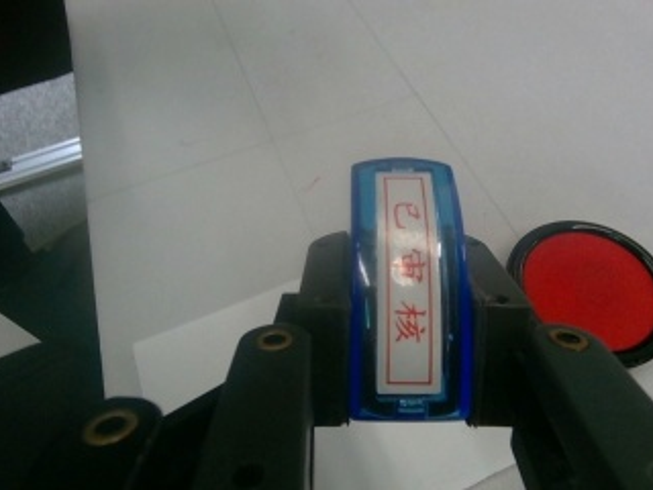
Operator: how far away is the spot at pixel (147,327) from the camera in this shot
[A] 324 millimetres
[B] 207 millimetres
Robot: B
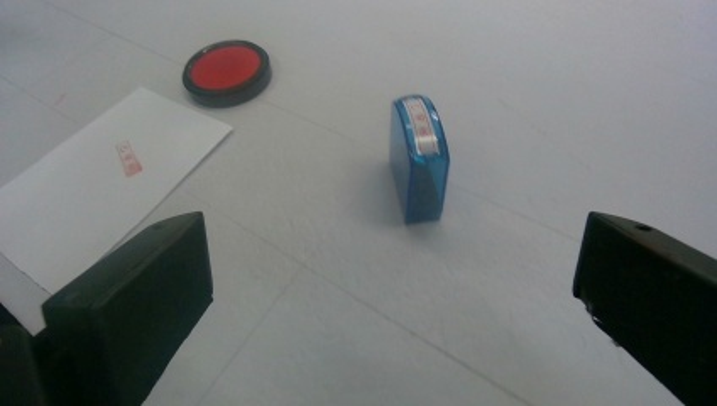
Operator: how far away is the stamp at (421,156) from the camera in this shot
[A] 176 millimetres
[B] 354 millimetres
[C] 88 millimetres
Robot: A
